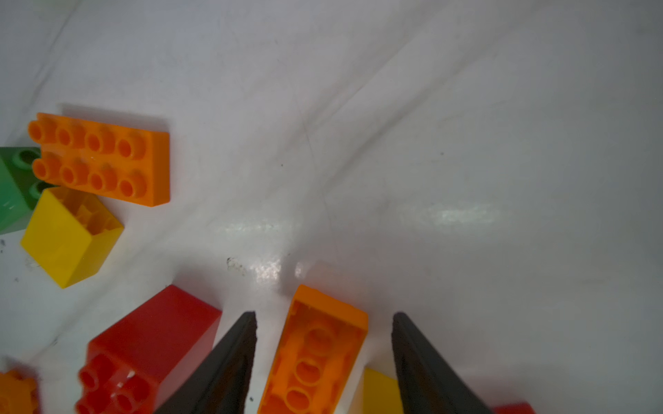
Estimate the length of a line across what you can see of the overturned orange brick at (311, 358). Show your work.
Real size: about 3.2 cm
Opposite edges: (277, 348), (351, 371)
Apparent size = sqrt((351 - 277)^2 + (371 - 348)^2) = 77 px
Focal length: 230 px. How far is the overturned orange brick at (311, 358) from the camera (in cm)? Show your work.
Depth = focal length * real size / apparent size = 230 * 3.2 / 77 = 9.6 cm
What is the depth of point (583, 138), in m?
0.078
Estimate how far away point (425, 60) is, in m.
0.082
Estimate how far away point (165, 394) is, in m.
0.090
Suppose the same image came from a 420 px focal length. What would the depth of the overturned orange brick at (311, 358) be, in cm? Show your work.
Depth = focal length * real size / apparent size = 420 * 3.2 / 77 = 17.5 cm
